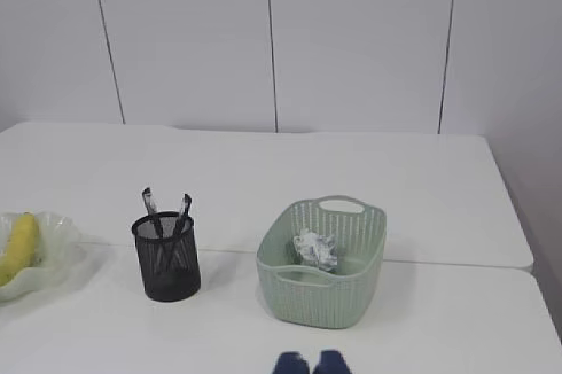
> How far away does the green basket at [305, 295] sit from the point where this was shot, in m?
The camera is 0.693 m from the green basket at [305, 295].
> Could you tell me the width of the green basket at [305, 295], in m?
Approximately 0.161 m.
